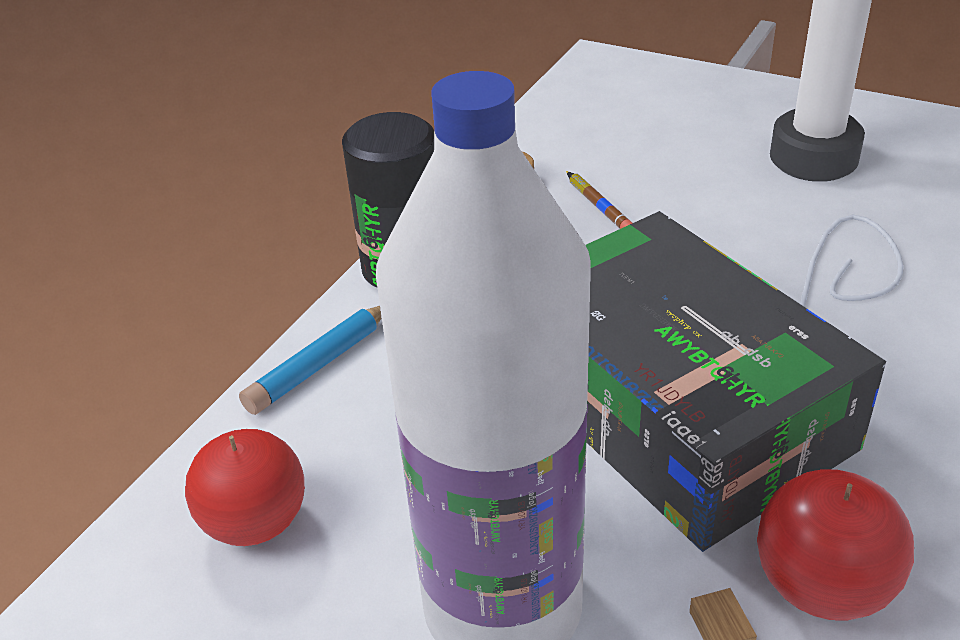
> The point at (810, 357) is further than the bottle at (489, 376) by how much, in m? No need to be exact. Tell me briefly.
Looks like 0.20 meters.
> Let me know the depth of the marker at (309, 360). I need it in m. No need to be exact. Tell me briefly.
Somewhere near 0.71 meters.
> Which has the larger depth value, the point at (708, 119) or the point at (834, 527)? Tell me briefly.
The point at (708, 119), it's more distant.
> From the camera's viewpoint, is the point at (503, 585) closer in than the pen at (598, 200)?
Yes
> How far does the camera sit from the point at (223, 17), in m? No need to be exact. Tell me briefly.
The point at (223, 17) sits about 3.01 meters away.
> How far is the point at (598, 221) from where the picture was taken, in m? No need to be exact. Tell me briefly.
The depth is 0.85 meters.
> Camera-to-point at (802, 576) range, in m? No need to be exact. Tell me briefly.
I'd say 0.52 meters.
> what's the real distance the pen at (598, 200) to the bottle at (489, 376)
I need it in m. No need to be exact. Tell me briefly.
About 0.48 meters apart.
